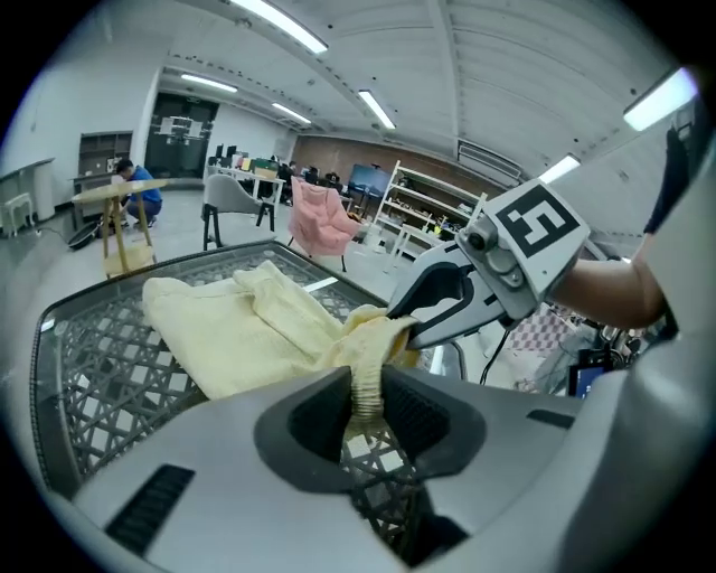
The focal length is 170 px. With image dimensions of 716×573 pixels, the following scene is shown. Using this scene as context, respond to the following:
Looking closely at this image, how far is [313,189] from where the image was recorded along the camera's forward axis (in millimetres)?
1745

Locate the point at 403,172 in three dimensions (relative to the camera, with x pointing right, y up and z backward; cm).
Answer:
(98.0, 267.7, -348.8)

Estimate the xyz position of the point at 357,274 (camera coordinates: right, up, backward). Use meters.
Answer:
(-0.051, 0.155, -2.164)

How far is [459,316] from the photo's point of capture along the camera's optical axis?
0.138m

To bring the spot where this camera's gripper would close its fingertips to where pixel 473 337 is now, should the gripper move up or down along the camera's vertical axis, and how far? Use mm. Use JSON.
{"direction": "down", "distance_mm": 583}

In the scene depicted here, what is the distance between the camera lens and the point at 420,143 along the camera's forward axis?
3.416 m

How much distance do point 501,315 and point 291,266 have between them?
0.441 meters

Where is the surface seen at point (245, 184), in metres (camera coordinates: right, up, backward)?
(-2.635, 2.341, -3.072)

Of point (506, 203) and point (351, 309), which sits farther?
point (351, 309)

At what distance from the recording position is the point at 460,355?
1.114ft

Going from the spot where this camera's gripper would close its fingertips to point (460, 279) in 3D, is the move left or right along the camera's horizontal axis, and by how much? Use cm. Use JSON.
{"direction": "right", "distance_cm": 10.0}

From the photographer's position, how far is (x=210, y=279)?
27.9cm

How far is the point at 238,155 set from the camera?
2.511m

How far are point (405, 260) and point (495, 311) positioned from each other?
3.639 m

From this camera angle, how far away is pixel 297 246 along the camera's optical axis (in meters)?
2.187

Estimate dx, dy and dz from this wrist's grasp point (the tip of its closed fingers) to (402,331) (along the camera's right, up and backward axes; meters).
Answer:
(0.031, 0.011, -0.046)

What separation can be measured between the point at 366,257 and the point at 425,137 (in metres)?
3.307

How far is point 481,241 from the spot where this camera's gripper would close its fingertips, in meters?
0.135

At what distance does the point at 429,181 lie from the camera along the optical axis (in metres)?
3.305

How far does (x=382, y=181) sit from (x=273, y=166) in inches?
100.05

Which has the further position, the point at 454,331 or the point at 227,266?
the point at 227,266

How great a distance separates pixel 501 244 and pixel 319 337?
0.239 meters

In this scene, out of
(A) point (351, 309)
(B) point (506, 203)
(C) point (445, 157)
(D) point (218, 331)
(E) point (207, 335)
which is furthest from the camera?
(C) point (445, 157)

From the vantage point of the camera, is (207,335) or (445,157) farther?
(445,157)

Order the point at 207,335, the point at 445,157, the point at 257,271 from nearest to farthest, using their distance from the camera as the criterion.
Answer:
the point at 207,335 → the point at 257,271 → the point at 445,157

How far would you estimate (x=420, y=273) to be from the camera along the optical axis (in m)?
0.177

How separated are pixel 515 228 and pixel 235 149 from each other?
481.4 cm
